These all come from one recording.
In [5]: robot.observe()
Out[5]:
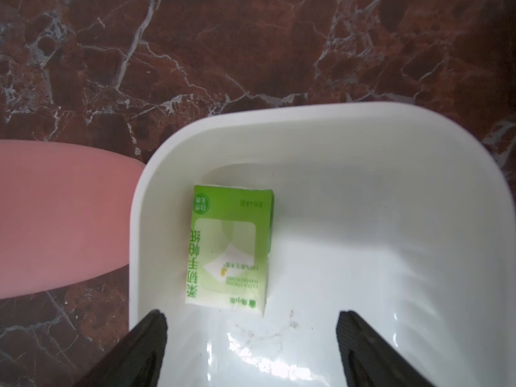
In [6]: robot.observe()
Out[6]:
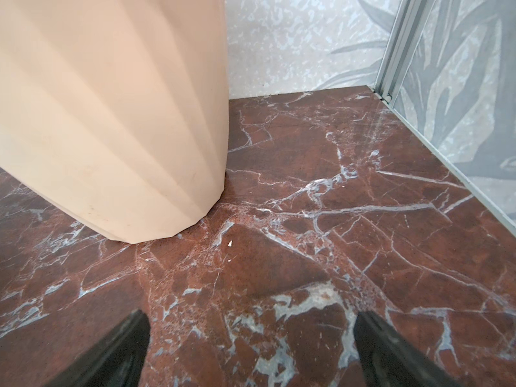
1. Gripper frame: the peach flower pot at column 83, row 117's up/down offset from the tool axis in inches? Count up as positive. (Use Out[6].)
2.8
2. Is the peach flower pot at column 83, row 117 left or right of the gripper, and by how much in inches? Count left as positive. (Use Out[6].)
3.2
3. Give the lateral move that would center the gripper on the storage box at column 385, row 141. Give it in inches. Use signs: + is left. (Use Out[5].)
-2.5
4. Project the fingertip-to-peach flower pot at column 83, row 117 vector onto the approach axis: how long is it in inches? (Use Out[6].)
1.7
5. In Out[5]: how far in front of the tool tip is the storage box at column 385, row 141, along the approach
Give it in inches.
1.7
